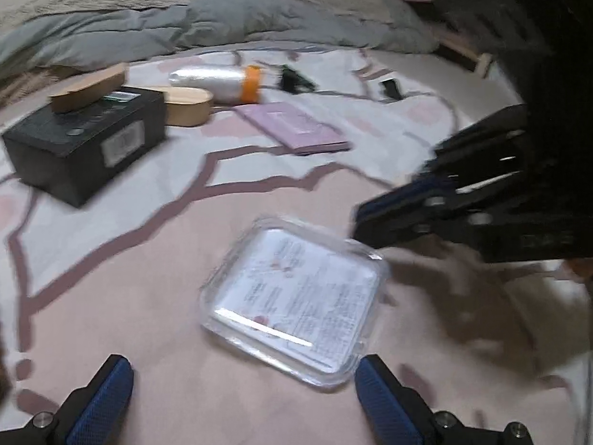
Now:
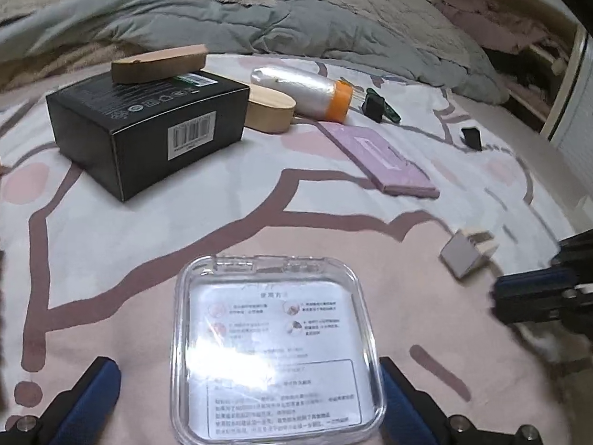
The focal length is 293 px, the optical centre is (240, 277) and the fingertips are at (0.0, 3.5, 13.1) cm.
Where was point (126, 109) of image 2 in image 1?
[68, 134]
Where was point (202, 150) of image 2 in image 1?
[137, 153]
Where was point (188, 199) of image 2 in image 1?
[128, 194]
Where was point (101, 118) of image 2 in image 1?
[50, 146]
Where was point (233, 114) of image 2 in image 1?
[154, 119]
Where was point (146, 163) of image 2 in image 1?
[93, 174]
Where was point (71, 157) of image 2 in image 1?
[30, 183]
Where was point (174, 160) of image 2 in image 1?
[114, 167]
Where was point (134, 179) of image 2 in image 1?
[85, 189]
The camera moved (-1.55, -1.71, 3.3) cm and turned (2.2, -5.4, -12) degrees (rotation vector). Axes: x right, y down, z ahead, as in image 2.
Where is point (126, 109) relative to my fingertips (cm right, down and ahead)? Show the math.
Same point in image 1: (68, 134)
Lens distortion: too large to triangulate
Depth by eye ≈ 12.3 cm
Right of the camera ≈ -5.8 cm
Down from the camera ≈ -8.5 cm
From the fingertips = (right, down, depth) − fingertips = (-5.8, -8.5, 12.3) − (0.0, 3.5, 13.1) = (-5.8, -12.0, -0.8) cm
Would the fingertips close on that exact spot? no
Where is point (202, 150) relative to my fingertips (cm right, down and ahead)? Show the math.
Same point in image 1: (137, 153)
Lens distortion: too large to triangulate
Depth by eye ≈ 16.8 cm
Right of the camera ≈ -2.3 cm
Down from the camera ≈ -7.8 cm
From the fingertips = (right, down, depth) − fingertips = (-2.3, -7.8, 16.8) − (0.0, 3.5, 13.1) = (-2.3, -11.3, 3.7) cm
Would the fingertips close on that exact spot? no
